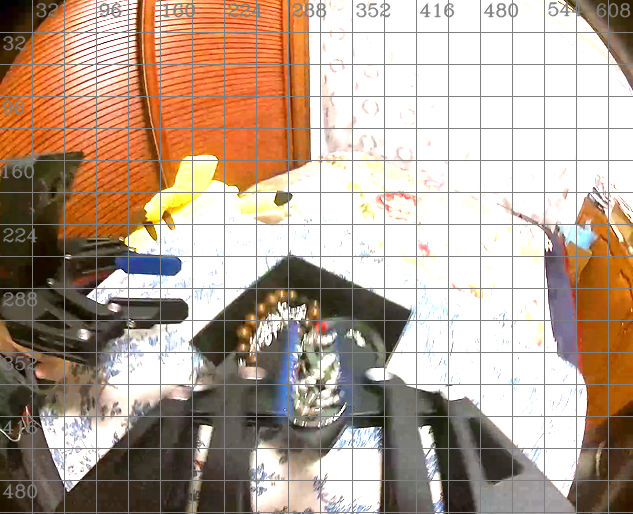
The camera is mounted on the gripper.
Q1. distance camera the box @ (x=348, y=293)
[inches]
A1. 8.4 inches

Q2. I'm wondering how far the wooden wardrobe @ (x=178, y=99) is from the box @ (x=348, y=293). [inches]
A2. 35.0 inches

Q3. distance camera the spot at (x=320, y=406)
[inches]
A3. 6.5 inches

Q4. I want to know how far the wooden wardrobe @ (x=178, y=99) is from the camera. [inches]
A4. 23.9 inches

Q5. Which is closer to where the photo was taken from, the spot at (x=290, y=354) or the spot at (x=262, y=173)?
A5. the spot at (x=290, y=354)

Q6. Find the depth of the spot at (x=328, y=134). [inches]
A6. 80.0 inches

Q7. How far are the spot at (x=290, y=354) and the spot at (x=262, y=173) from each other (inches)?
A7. 47.2 inches

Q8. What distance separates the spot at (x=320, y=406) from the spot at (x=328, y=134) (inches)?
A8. 90.5 inches

